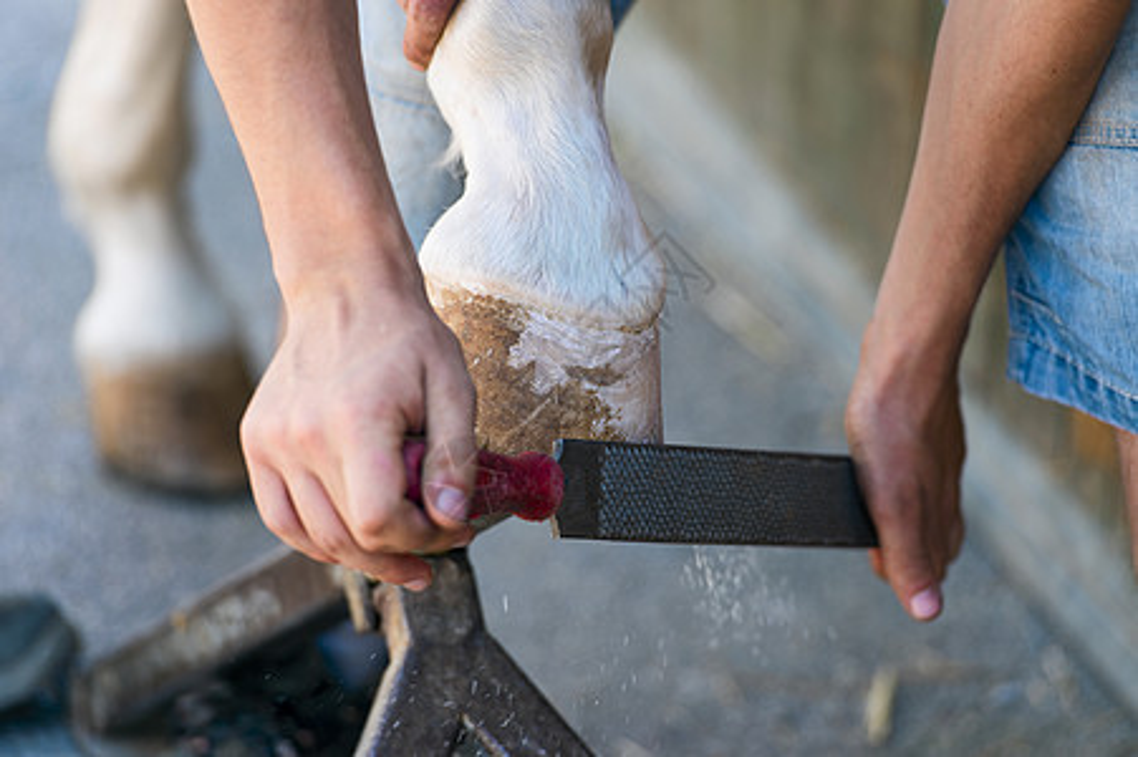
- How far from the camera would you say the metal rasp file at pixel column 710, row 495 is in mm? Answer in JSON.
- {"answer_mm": 1169}
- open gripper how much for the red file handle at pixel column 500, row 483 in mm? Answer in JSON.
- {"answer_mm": 30}
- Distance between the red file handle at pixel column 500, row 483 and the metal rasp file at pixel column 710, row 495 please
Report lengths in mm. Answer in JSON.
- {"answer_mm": 166}
